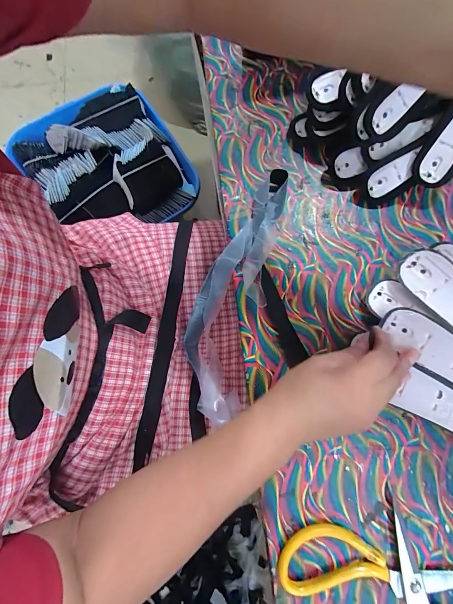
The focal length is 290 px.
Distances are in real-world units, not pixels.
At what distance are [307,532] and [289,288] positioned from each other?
0.246m

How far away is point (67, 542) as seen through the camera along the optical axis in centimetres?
25.3

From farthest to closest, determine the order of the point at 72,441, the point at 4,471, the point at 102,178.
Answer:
the point at 102,178 → the point at 72,441 → the point at 4,471

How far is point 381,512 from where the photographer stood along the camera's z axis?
29.1 centimetres

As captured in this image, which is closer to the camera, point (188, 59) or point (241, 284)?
point (241, 284)

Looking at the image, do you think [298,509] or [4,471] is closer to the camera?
[4,471]

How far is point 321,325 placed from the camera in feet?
1.098

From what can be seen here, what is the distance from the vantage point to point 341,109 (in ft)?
1.130

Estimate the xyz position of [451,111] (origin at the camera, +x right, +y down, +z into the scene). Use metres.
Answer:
(0.250, -0.212, 0.318)

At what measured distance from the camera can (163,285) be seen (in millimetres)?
446

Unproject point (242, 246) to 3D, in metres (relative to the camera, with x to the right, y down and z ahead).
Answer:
(0.020, -0.067, 0.354)

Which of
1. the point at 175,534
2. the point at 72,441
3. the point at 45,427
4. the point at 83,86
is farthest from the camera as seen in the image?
the point at 83,86

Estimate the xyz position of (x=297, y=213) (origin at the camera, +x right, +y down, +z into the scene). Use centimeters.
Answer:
(9.0, -11.1, 36.4)

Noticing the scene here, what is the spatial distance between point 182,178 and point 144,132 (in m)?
0.229

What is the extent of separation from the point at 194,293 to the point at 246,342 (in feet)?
0.563

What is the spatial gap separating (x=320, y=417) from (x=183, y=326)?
278mm

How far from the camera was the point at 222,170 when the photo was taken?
382 mm

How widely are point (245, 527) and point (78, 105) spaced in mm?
1541

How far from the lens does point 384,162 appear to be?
343 mm

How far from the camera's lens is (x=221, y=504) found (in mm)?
255

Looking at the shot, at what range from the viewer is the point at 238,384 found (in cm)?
39.9

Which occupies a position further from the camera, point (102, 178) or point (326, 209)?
point (102, 178)

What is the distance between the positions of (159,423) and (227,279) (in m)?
0.204
